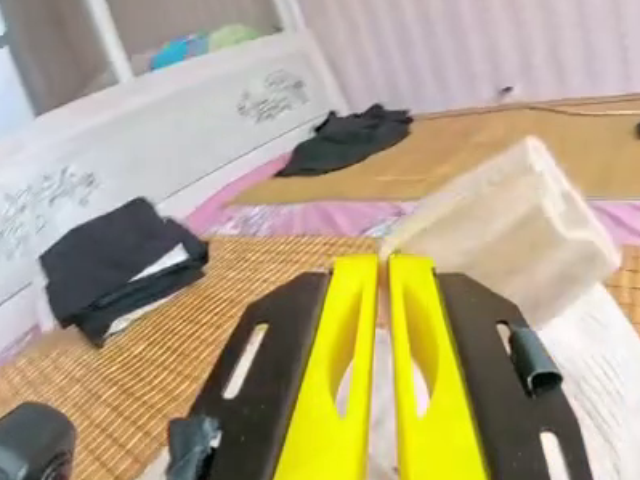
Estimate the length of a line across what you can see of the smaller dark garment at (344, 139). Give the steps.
Physical size ≈ 45.5 cm
Endpoints: (291, 153), (411, 123)
Apparent size = √((411 − 291)² + (153 − 123)²) = 124 px
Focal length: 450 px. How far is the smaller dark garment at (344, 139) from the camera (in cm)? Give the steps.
Distance = focal length × physical size / apparent size = 450 × 45.5 / 124 = 165.1 cm
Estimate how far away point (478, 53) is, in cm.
161.1
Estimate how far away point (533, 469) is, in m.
0.065
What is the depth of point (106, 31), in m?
1.238
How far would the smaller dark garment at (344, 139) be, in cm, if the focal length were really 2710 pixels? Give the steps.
Distance = focal length × physical size / apparent size = 2710 × 45.5 / 124 = 994.4 cm
